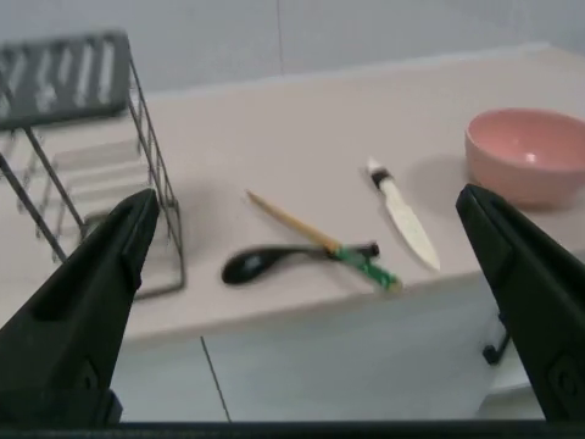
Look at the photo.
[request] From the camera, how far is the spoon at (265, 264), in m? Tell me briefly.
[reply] The spoon at (265, 264) sits 0.397 m from the camera.
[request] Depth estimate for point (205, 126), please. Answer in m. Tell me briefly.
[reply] In camera coordinates, point (205, 126) has a depth of 0.706 m.
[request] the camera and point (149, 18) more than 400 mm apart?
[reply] Yep.
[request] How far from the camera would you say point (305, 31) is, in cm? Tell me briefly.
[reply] The camera is separated from point (305, 31) by 81.9 cm.
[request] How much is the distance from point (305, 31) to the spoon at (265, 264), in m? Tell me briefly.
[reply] The distance of point (305, 31) from the spoon at (265, 264) is about 0.602 m.
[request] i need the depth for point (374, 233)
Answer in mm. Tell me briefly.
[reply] Point (374, 233) sits 450 mm from the camera.
